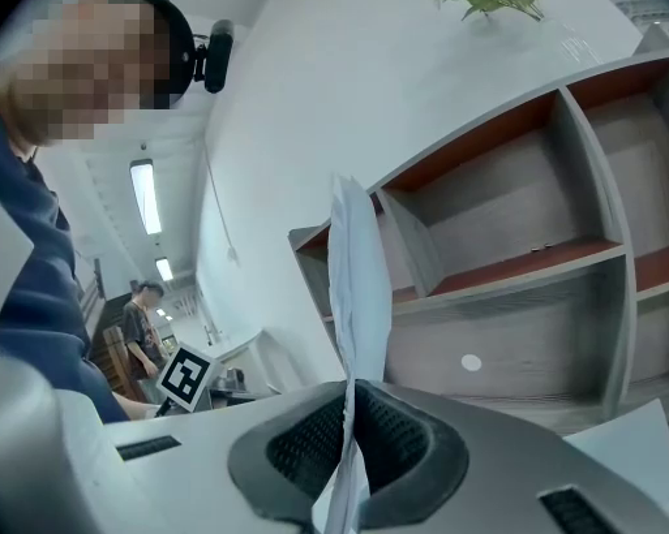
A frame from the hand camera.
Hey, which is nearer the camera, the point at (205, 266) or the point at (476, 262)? the point at (476, 262)
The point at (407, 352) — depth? 50.9cm
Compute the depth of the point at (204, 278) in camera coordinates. 290.5cm
